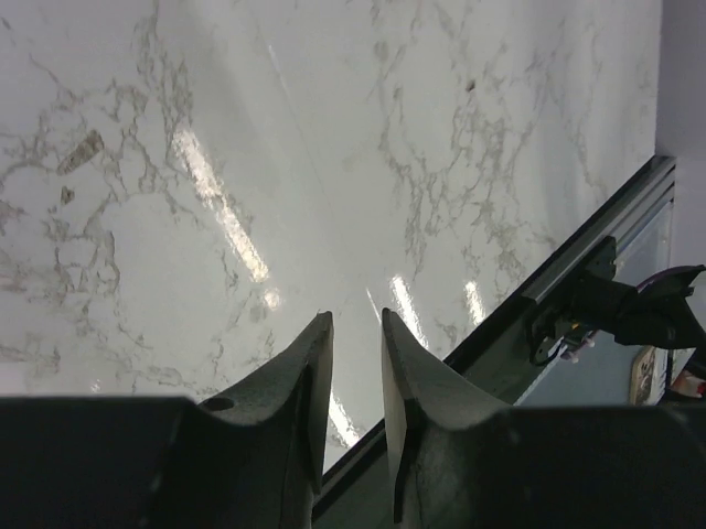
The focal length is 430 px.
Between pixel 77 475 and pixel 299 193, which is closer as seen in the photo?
pixel 77 475

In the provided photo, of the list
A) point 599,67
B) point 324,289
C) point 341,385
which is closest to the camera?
point 324,289

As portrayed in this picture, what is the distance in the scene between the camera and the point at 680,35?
57.1 cm

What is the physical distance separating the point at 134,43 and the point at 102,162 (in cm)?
5.9

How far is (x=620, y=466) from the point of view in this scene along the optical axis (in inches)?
1.21

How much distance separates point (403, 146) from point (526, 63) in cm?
16.3

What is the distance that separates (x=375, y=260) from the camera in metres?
0.337

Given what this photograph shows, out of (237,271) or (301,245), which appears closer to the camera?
(237,271)

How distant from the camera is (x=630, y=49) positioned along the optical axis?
0.493m

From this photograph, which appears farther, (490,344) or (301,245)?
(490,344)

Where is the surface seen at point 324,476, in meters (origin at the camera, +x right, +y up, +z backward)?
(-0.030, -0.181, -0.369)

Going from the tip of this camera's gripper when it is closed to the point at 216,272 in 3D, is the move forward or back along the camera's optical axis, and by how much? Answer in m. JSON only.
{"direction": "forward", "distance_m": 0.111}

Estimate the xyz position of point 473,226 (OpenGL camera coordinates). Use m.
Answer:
(0.106, 0.037, -0.401)

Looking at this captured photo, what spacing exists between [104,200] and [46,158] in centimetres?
2.9

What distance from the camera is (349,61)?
10.94 inches

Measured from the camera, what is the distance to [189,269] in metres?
0.250

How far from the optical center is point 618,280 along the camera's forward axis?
633 millimetres

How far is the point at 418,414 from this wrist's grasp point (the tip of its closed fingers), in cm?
7.9

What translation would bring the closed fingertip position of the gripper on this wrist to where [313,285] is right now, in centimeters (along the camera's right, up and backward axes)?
(-3.1, 0.5, -15.8)

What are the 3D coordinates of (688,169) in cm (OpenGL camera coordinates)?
(50.7, 15.0, -65.8)

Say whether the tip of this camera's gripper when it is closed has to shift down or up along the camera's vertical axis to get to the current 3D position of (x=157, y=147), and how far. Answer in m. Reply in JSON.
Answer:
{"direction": "up", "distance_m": 0.081}

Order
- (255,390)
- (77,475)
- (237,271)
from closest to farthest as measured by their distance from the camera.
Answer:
(77,475) → (255,390) → (237,271)

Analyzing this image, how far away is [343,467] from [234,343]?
0.176 metres

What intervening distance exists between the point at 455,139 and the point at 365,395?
22.7 centimetres

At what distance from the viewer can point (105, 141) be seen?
8.22 inches

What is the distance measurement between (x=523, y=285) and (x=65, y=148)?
0.440 metres

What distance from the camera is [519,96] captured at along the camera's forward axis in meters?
0.392
